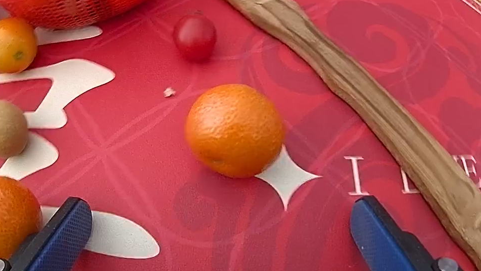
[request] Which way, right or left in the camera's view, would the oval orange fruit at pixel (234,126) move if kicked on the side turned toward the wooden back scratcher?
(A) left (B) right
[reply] (A) left
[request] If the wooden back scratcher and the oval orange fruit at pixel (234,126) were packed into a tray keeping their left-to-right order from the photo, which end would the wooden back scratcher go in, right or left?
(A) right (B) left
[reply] (A) right
